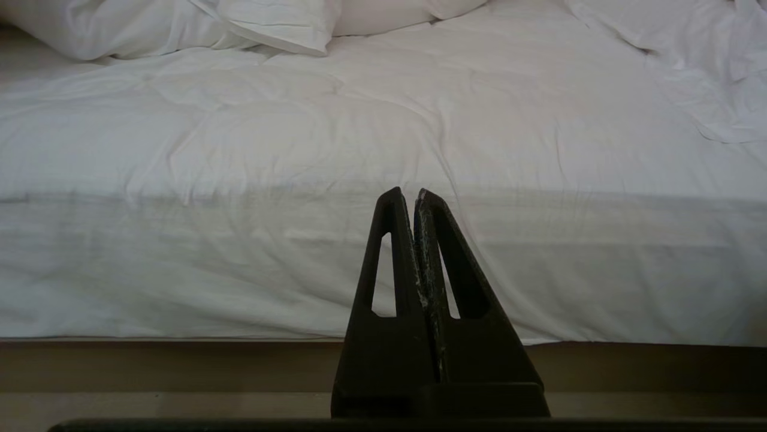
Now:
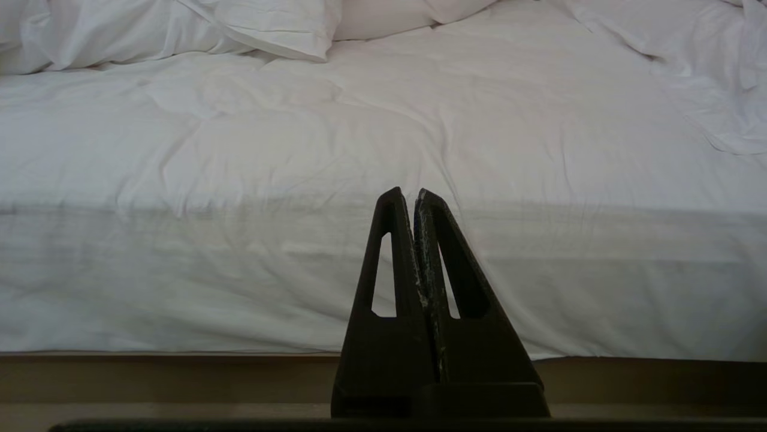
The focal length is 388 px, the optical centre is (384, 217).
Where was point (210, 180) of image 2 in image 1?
[216, 168]
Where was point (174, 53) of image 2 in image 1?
[178, 48]
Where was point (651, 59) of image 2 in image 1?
[645, 52]
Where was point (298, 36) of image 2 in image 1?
[299, 31]
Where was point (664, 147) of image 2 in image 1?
[655, 137]
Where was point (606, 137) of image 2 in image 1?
[599, 127]
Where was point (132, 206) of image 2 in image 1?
[140, 194]
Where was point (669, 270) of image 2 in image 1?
[660, 255]
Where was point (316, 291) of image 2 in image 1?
[318, 276]
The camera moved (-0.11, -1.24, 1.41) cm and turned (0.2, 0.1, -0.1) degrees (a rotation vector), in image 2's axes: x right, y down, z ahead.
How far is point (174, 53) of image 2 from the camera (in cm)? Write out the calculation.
In image 1: (178, 48)
Lens distortion: small
Corrected for the turn = (178, 48) rotated by (-0.2, -0.1, 0.1) degrees = (178, 49)
Shift in x = 178 - 174 = 4 px, too small to triangulate
Depth ≈ 65.5 cm
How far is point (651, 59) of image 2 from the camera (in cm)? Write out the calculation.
In image 1: (645, 52)
Lens distortion: small
Corrected for the turn = (645, 52) rotated by (-0.2, -0.1, 0.1) degrees = (644, 54)
Shift in x = 644 - 651 = -7 px, too small to triangulate
Depth ≈ 63.8 cm
